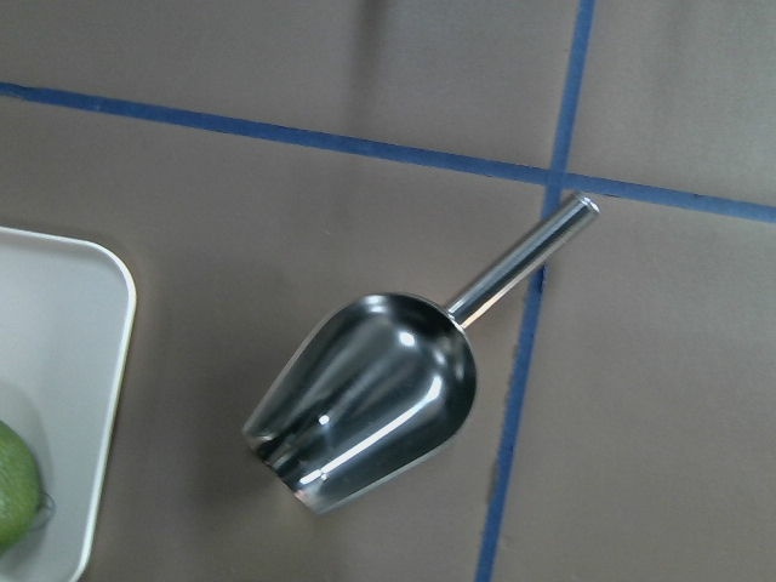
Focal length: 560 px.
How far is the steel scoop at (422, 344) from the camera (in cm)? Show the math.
Real span ≈ 23.6 cm
Edge pixels: (281, 478), (580, 196)
Span in the image = sqrt((580 - 281)^2 + (478 - 196)^2) = 411 px
Distance from the camera = focal length * real span / span in the image = 560 * 23.6 / 411 = 32.2 cm
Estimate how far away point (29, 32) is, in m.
0.348
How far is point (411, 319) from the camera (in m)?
0.306
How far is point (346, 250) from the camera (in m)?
0.349
